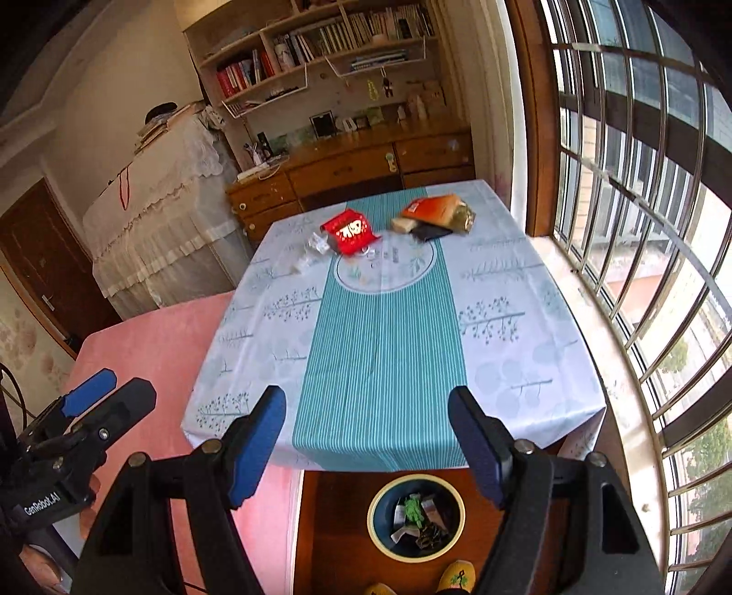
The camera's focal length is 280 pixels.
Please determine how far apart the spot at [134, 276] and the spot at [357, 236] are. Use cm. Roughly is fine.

about 172 cm

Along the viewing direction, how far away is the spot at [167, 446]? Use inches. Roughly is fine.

about 20 in

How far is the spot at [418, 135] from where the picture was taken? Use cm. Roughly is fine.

about 96 cm

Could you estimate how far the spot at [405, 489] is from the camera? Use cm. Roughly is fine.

about 67 cm

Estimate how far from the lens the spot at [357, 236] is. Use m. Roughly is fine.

about 0.58 m

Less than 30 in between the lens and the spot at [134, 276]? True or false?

false

